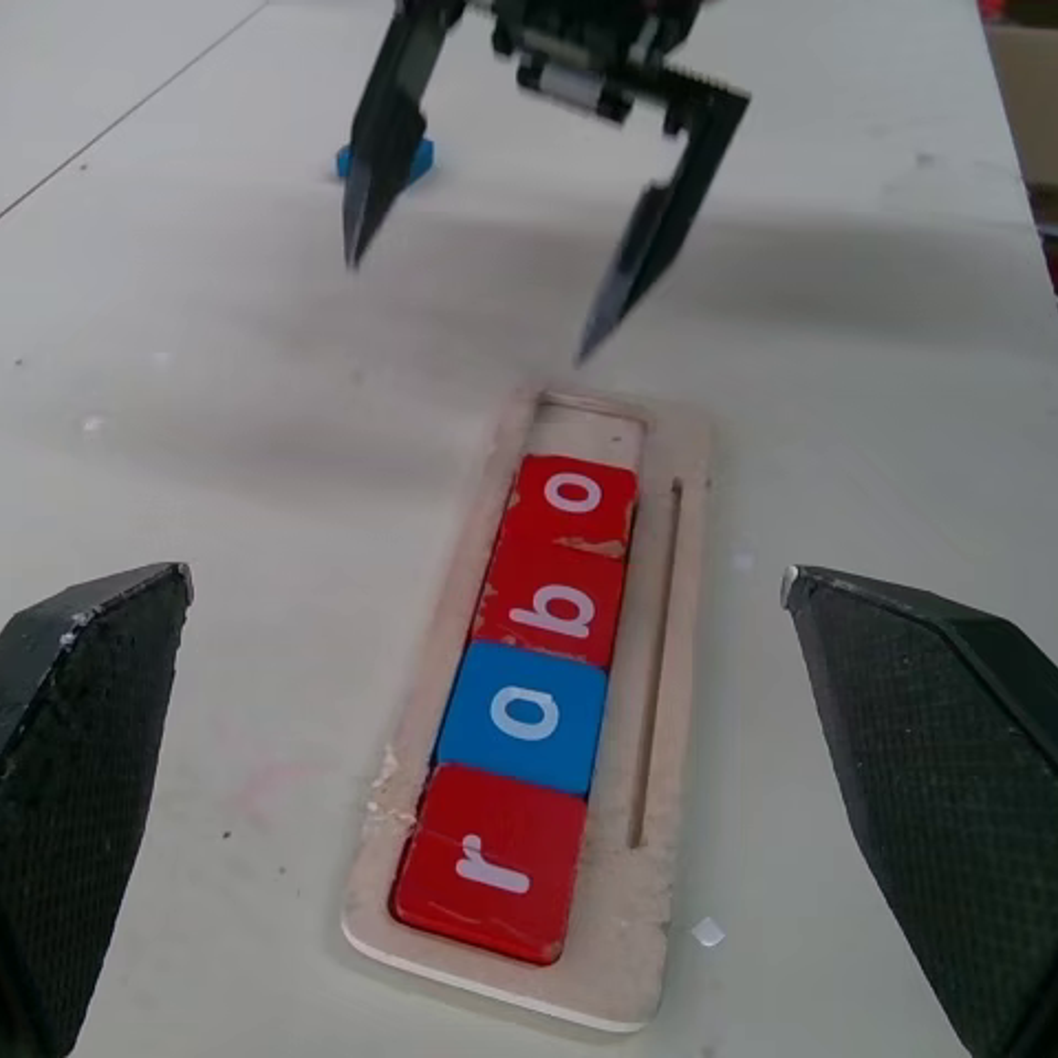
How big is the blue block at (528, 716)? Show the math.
Real size ≈ 3.0 cm
Opposite edges: (453, 698), (599, 734)
Apparent size = √((599 - 453)² + (734 - 698)²) = 150 px
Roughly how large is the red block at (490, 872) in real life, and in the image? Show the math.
Real size ≈ 3.1 cm
Opposite edges: (471, 943), (517, 781)
Apparent size = √((517 - 471)² + (943 - 781)²) = 168 px
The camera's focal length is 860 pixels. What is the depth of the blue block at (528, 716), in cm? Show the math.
Distance from the camera = focal length · real size / apparent size = 860 · 3.0 / 150 = 17.2 cm
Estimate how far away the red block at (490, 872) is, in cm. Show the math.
Distance from the camera = focal length · real size / apparent size = 860 · 3.1 / 168 = 15.9 cm
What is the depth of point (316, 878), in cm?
16.2
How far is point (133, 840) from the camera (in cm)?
8.2
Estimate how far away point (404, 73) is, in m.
0.235
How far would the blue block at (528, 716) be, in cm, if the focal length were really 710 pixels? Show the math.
Distance from the camera = focal length · real size / apparent size = 710 · 3.0 / 150 = 14.2 cm
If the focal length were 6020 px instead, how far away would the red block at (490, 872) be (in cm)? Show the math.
Distance from the camera = focal length · real size / apparent size = 6020 · 3.1 / 168 = 111.1 cm
